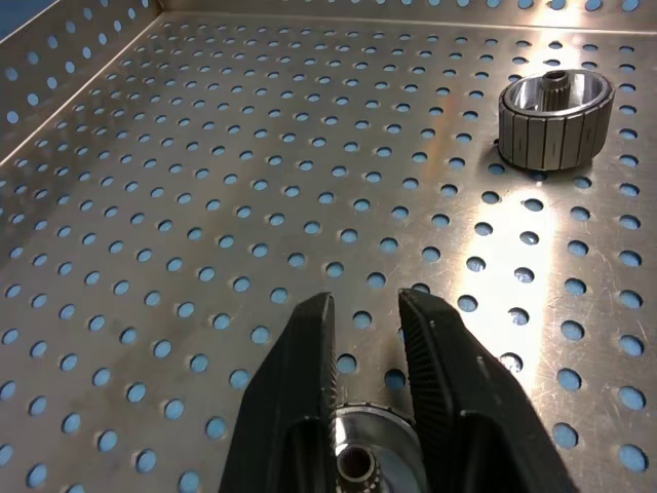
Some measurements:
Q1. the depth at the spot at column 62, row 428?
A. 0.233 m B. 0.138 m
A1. B

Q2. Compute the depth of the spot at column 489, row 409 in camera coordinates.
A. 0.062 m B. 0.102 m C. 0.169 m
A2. A

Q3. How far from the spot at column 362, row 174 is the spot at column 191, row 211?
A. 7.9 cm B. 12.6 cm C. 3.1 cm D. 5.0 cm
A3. A

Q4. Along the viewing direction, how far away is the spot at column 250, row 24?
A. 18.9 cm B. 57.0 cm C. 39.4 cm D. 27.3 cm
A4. D

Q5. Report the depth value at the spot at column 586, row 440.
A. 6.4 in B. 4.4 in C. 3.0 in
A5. B

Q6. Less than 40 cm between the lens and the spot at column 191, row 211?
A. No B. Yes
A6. B

